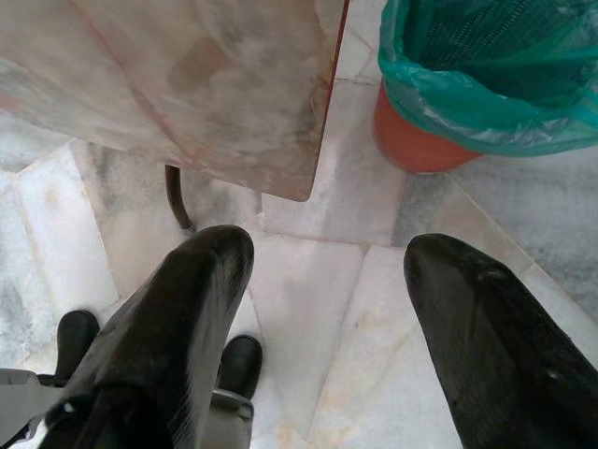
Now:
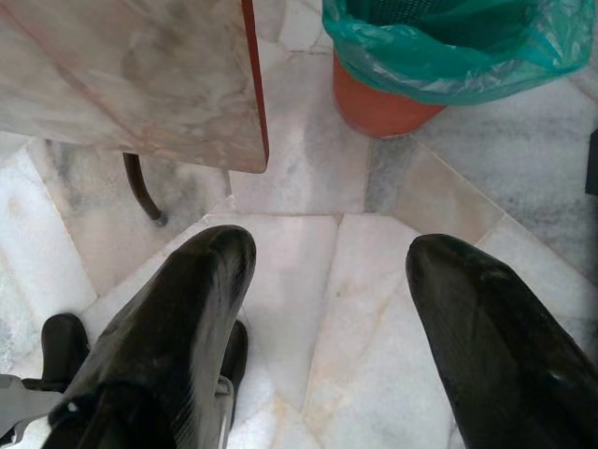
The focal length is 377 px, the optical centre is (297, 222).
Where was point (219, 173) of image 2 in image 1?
[252, 190]
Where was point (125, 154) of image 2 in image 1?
[167, 166]
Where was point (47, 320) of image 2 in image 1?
[65, 315]
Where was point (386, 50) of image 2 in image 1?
[438, 95]
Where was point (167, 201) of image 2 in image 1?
[198, 212]
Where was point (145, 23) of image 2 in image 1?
[232, 65]
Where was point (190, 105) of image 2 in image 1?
[251, 136]
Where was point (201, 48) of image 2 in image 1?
[280, 92]
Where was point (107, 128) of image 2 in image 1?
[162, 144]
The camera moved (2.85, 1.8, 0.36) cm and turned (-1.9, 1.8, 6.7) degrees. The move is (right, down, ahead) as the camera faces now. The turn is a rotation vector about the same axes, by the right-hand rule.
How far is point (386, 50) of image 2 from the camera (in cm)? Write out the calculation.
Same point in image 1: (438, 95)
Lens distortion: small
Without the rotation = (438, 95) rotated by (1.9, -1.8, -6.7) degrees = (410, 67)
Parallax in x = 410 − 386 = 24 px
Pixels from centre = 410 − 297 = 113 px
Depth = (focal length × move right − pixels from centre × move ahead) ÷ parallax = (377 × 2.85 − 113 × 0.36) ÷ 24 = (1074.45 − 40.68) ÷ 24 = 1033.77 ÷ 24 = 43.1 cm
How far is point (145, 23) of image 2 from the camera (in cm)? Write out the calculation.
Same point in image 1: (232, 65)
Lens distortion: small
Without the rotation = (232, 65) rotated by (1.9, -1.8, -6.7) degrees = (200, 59)
Parallax in x = 200 − 145 = 55 px
Pixels from centre = 200 − 297 = -97 px
Depth = (focal length × move right − pixels from centre × move ahead) ÷ parallax = (377 × 2.85 − (-97) × 0.36) ÷ 55 = (1074.45 − (-34.92)) ÷ 55 = 1109.37 ÷ 55 = 20.2 cm
